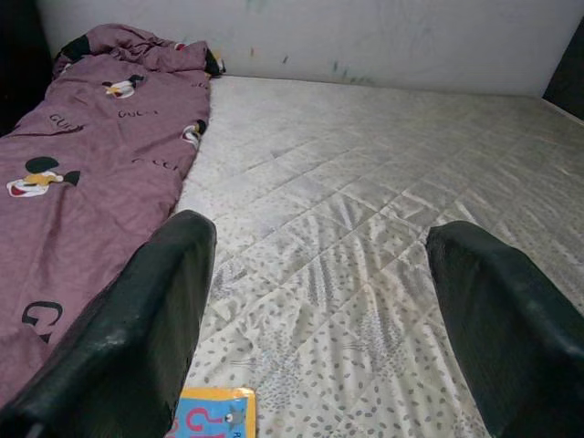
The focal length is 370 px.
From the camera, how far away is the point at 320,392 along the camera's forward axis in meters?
0.424

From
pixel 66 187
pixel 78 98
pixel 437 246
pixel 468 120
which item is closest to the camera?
pixel 437 246

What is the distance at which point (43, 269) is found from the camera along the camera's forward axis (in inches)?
19.57

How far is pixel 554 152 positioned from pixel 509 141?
0.384 feet

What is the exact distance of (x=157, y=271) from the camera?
68 mm

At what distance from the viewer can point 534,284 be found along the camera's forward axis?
6.7cm

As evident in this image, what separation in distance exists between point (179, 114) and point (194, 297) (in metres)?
0.909

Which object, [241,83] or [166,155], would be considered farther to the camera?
[241,83]

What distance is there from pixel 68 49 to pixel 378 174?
101.7 centimetres

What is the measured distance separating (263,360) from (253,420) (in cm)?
7.3

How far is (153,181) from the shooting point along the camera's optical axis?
68.5cm

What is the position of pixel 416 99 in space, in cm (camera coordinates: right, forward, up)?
(43.1, 128.3, 40.2)

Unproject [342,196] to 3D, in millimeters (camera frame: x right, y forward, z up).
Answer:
(102, 750, 38)

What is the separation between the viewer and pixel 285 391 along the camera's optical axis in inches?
16.64

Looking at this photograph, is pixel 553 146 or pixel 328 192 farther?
pixel 553 146

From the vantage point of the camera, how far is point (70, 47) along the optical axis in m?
1.139

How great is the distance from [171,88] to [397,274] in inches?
31.54

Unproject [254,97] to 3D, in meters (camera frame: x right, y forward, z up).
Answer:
(-0.116, 1.140, 0.362)

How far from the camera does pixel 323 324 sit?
500 millimetres

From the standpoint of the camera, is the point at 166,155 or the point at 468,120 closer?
the point at 166,155

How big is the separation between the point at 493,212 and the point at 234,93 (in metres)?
0.794

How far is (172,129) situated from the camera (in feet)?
2.805

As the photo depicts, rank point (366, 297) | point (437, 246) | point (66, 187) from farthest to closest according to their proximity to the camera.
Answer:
point (66, 187)
point (366, 297)
point (437, 246)
